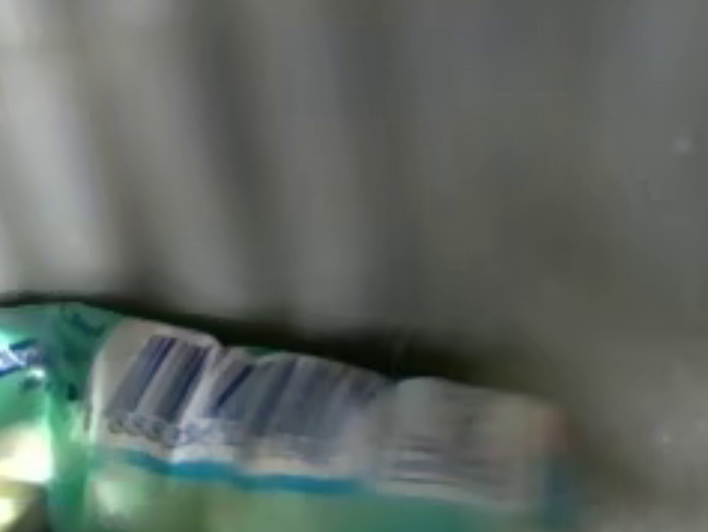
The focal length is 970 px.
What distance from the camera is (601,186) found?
0.09 meters

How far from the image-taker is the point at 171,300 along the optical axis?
100mm

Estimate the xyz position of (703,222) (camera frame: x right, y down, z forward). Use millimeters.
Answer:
(32, -4, 92)

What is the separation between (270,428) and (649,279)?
0.127 ft

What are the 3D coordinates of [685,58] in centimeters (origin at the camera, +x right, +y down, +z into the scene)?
(2.8, -1.8, 8.4)

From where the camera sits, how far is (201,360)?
9.7 cm

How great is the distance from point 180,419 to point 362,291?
2.2cm

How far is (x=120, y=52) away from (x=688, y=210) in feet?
0.18

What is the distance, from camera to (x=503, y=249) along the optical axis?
0.310 ft

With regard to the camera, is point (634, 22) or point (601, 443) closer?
point (634, 22)

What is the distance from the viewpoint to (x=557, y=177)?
90mm

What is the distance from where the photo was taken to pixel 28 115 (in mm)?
91

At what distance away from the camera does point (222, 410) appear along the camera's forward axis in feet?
0.30

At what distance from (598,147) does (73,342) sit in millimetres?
54

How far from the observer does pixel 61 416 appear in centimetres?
9.2

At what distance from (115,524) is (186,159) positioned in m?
0.03

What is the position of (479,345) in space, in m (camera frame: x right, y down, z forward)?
(0.012, 0.008, 0.100)

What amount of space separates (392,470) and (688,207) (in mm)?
36

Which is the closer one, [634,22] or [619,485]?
[634,22]

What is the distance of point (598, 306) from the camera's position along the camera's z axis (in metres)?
0.10
